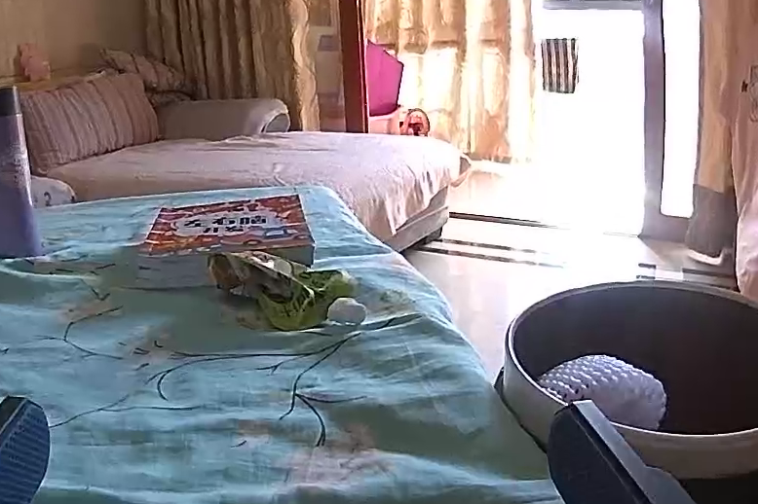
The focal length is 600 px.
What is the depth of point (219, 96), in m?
2.945
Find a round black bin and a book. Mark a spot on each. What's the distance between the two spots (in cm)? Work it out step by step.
Round black bin: pixel (744, 376), depth: about 31.4 cm
Book: pixel (175, 252), depth: about 52.6 cm
Gap across the image: about 41.9 cm
Depth gap = 52.6 - 31.4 = 21.2 cm
Total distance = sqrt(gap across the image^2 + depth gap^2) = sqrt(41.9^2 + 21.2^2) = 47.0 cm
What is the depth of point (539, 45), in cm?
337.6
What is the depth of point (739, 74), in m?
1.477
